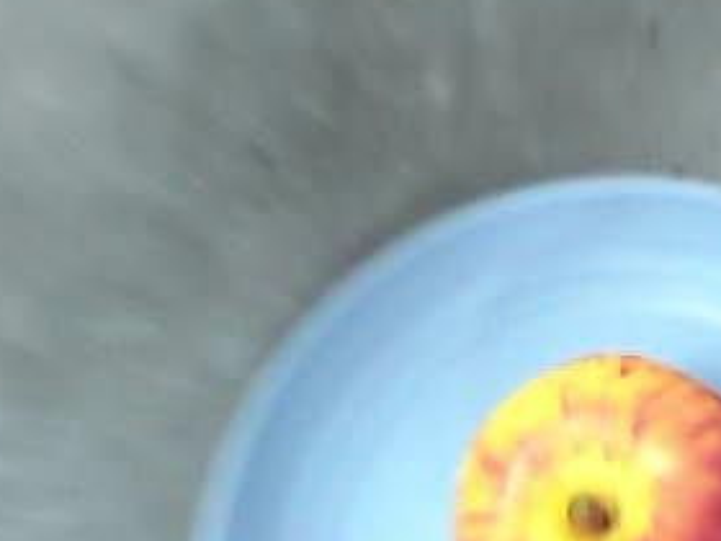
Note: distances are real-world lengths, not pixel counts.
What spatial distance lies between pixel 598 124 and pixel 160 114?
13.9cm

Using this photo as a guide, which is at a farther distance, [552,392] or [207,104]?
[207,104]

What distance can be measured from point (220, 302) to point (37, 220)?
7.0 cm

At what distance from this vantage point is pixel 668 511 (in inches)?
8.10

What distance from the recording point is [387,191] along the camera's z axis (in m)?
0.351

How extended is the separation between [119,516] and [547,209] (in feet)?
0.476

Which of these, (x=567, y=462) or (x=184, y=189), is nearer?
(x=567, y=462)

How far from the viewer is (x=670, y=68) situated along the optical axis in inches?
13.38

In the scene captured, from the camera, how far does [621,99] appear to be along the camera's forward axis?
0.340 meters

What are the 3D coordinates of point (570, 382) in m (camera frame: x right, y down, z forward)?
(0.041, 0.022, 0.224)

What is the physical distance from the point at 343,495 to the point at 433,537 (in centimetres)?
2.7

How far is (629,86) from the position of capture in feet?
1.121

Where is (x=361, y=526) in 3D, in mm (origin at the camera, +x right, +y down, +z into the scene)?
(0, 68, 306)

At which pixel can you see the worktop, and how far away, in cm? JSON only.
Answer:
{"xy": [27, 99], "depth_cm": 40.6}

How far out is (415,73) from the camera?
0.366 m

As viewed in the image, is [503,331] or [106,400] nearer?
[503,331]

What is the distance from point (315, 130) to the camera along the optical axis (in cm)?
36.8

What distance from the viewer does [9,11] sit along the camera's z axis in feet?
1.391
